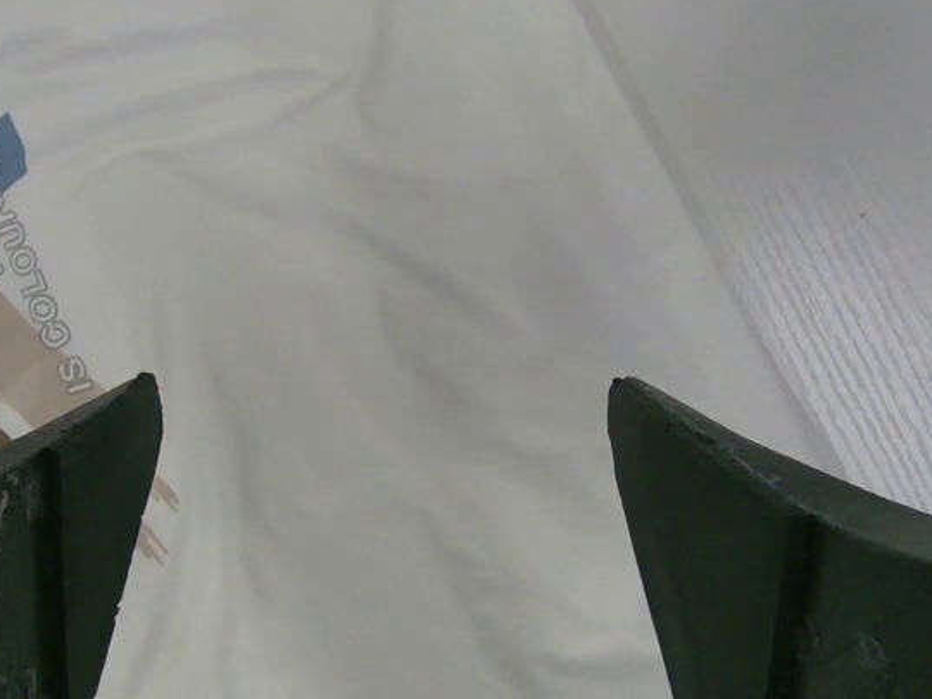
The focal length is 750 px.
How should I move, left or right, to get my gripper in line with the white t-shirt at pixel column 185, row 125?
Left

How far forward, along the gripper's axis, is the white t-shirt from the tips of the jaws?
About 159 millimetres

